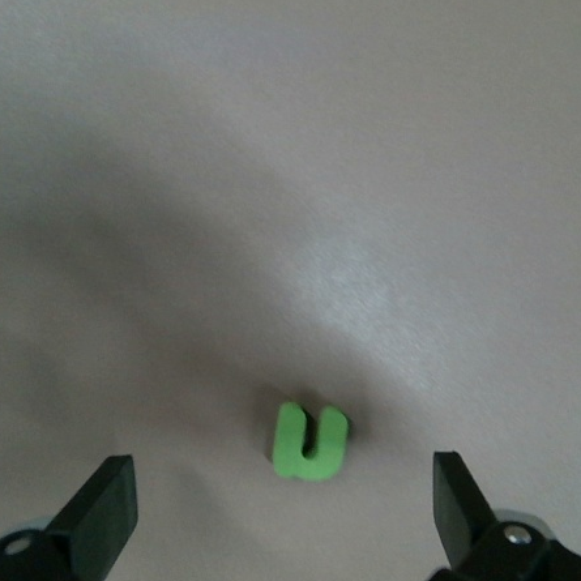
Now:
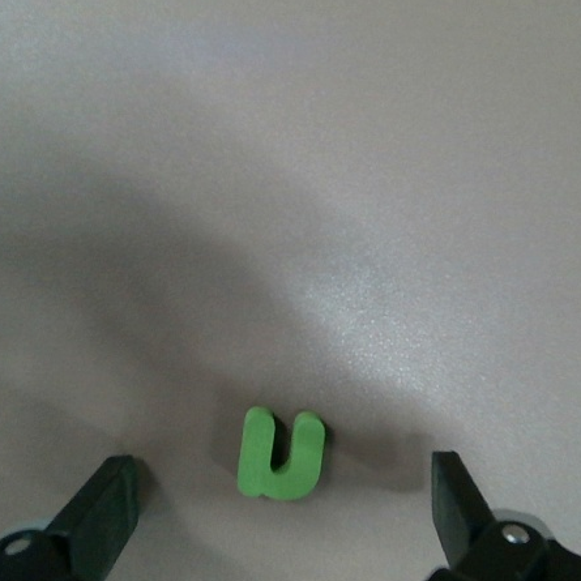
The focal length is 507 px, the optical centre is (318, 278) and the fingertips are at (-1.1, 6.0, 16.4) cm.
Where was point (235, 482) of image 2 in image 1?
[270, 465]
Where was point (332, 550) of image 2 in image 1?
[351, 521]
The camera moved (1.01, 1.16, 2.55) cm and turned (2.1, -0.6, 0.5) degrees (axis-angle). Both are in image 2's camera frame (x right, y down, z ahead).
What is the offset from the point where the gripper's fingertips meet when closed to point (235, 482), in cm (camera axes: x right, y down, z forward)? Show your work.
Match in image 1: (270, 465)
Lens distortion: small
Without the rotation = (270, 465) rotated by (-2.1, 0.6, -0.5) degrees = (276, 487)
Shift in x = 276 - 235 = 41 px
Pixels from centre = 276 - 318 = -42 px
Depth = (focal length * move right - pixels from centre * move ahead) / shift = (507 * 1.01 - (-42) * 2.55) / 41 = (512.07 - (-107.1)) / 41 = 619.17 / 41 = 15.1 cm
Right of the camera = (x - centre x) * depth / focal length = (235 - 318) * 15.1 / 507 = -2.5 cm
Down from the camera = (y - centre y) * depth / focal length = (482 - 278) * 15.1 / 507 = 6.1 cm
From the fingertips = (right, down, depth) - fingertips = (-2.5, 6.1, 15.1) - (-1.1, 6.0, 16.4) = (-1.4, 0.1, -1.3) cm
Is that point where the fingertips would close? yes
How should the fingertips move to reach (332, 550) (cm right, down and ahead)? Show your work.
Match in image 1: (351, 521)
Lens distortion: small
Without the rotation = (351, 521) rotated by (-2.1, 0.6, -0.5) degrees = (359, 544)
Shift in x = 359 - 332 = 27 px
Pixels from centre = 359 - 318 = 41 px
Depth = (focal length * move right - pixels from centre * move ahead) / shift = (507 * 1.01 - 41 * 2.55) / 27 = (512.07 - 104.55) / 27 = 407.52 / 27 = 15.1 cm
Right of the camera = (x - centre x) * depth / focal length = (332 - 318) * 15.1 / 507 = 0.4 cm
Down from the camera = (y - centre y) * depth / focal length = (550 - 278) * 15.1 / 507 = 8.1 cm
From the fingertips = (right, down, depth) - fingertips = (0.4, 8.1, 15.1) - (-1.1, 6.0, 16.4) = (1.5, 2.1, -1.3) cm
Is that point where the fingertips would close? no
